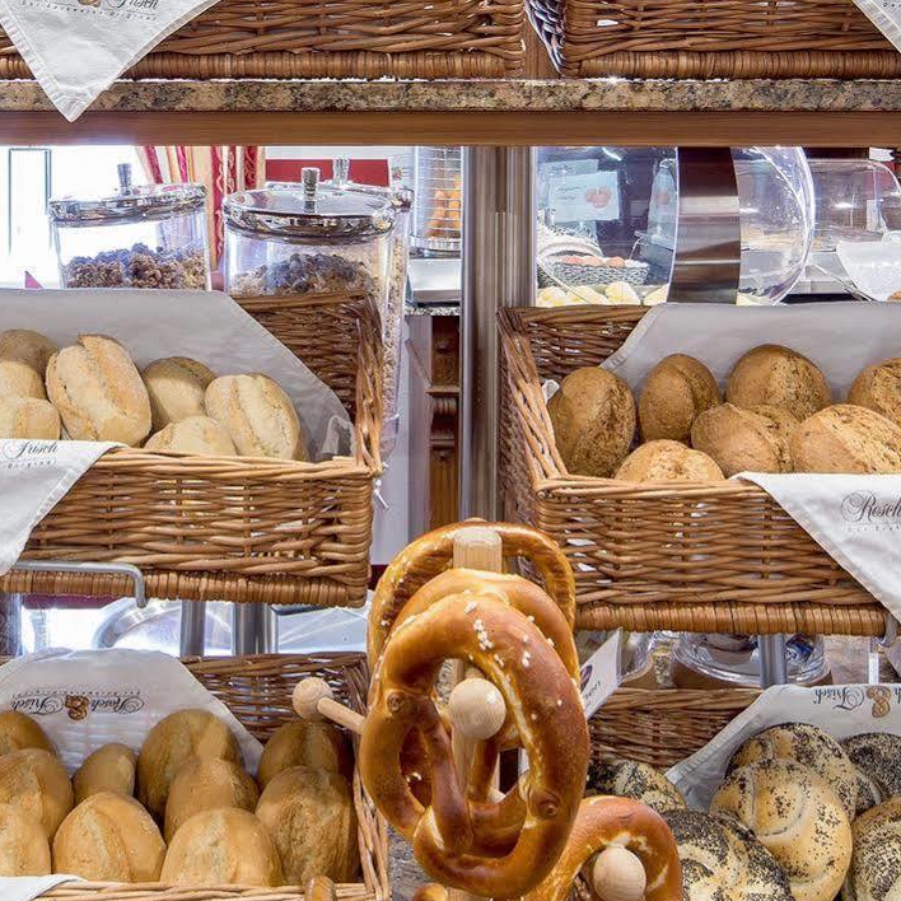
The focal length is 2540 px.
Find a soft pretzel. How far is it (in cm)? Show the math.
Position in the image: (429, 745)
Edges: (452, 594), (495, 897)
Size in the image = √((495 − 452)² + (897 − 594)²) = 306 px
Actual size ≈ 15.3 cm
Depth = focal length × actual size / size in the image = 2540 × 15.3 / 306 = 127.0 cm
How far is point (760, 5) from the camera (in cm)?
149.6
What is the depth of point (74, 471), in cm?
155.0
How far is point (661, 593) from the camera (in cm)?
152.9
